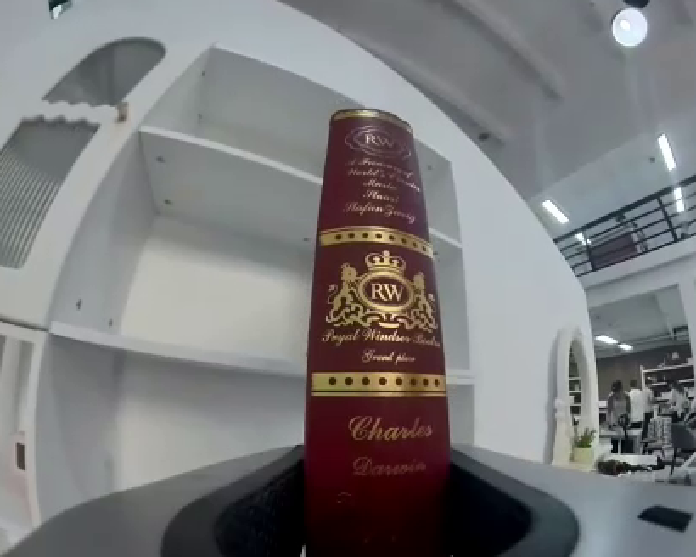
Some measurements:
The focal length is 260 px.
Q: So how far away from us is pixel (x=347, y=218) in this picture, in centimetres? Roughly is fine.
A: It's roughly 11 cm from the lens.
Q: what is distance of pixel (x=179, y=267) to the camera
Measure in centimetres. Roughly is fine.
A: 52 cm or so.
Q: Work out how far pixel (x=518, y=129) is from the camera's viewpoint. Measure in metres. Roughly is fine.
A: Maybe 3.65 m.
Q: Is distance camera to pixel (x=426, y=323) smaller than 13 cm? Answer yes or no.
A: yes
